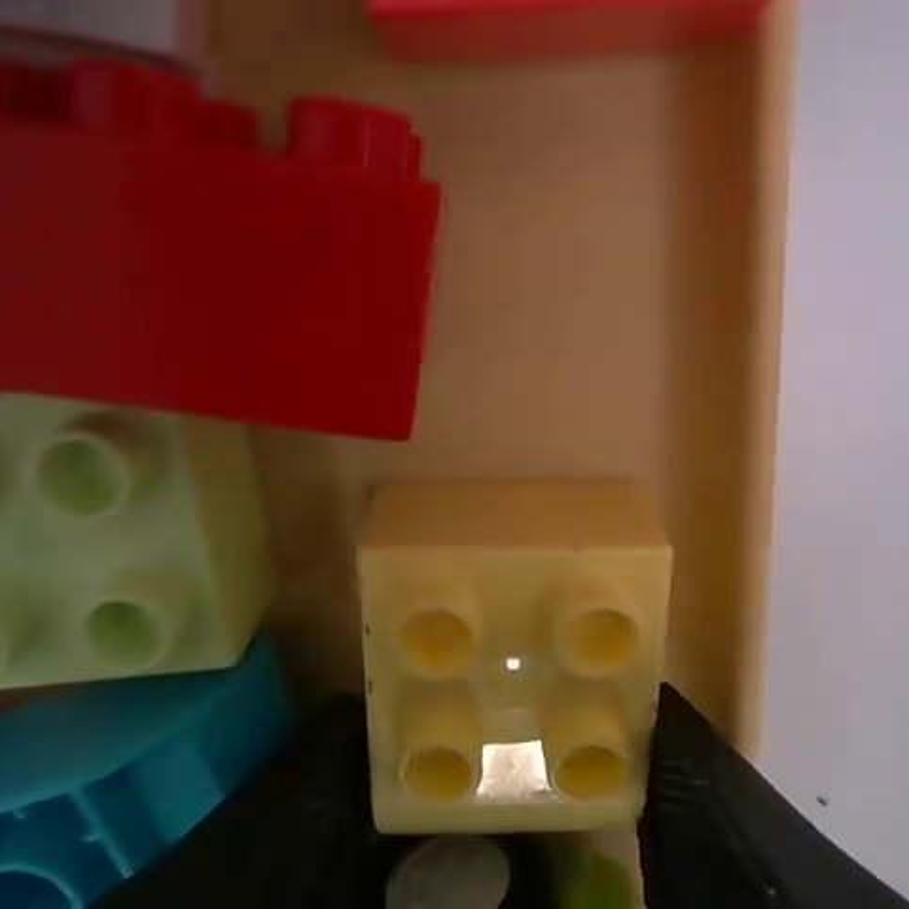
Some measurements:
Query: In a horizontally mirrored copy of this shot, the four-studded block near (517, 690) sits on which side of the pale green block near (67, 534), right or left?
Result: Left
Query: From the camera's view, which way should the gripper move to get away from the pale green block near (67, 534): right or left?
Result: Right
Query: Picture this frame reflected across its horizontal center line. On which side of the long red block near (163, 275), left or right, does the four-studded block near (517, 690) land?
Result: Right
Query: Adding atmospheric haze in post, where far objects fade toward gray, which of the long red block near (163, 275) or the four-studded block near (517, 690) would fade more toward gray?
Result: The four-studded block
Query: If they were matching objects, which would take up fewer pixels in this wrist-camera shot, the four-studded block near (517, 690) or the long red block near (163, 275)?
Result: The four-studded block
